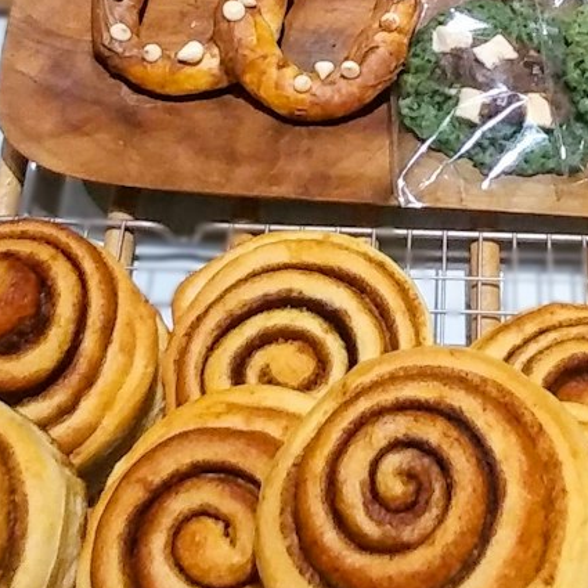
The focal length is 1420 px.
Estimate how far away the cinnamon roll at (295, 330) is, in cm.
55.4
